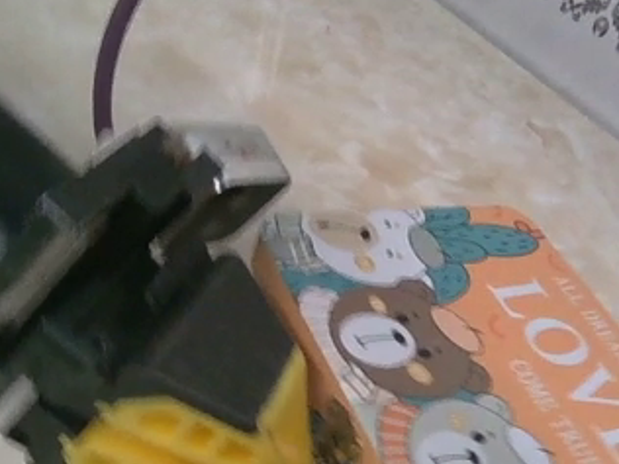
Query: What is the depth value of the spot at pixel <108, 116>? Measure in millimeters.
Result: 310 millimeters
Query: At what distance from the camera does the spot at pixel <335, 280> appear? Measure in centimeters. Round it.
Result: 27 centimeters
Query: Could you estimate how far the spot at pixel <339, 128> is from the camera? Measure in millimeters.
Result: 488 millimeters
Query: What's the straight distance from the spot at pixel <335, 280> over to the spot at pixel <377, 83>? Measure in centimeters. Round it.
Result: 30 centimeters
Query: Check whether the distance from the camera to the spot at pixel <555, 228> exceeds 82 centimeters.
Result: no
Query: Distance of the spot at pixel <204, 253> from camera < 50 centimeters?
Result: yes
